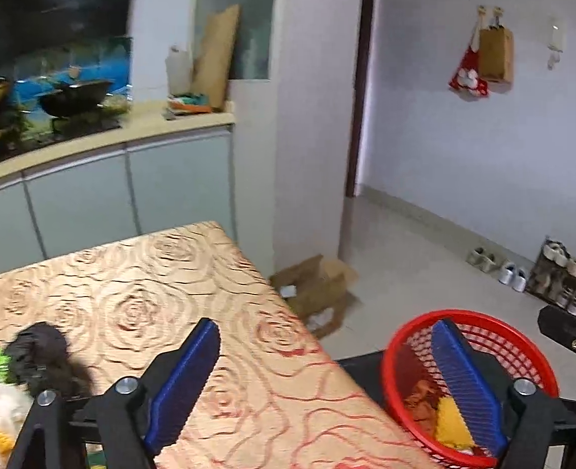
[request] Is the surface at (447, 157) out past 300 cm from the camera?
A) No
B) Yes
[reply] A
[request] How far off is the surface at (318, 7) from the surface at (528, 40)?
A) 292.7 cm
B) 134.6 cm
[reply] B
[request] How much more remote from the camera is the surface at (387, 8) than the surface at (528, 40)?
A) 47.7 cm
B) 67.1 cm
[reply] B
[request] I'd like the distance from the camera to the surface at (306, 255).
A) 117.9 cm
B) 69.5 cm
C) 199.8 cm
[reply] A
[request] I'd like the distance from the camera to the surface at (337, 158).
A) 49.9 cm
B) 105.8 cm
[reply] B
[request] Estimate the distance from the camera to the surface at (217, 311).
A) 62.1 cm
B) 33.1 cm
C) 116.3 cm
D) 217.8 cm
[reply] B
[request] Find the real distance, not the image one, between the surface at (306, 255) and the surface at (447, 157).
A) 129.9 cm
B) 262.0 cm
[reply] A
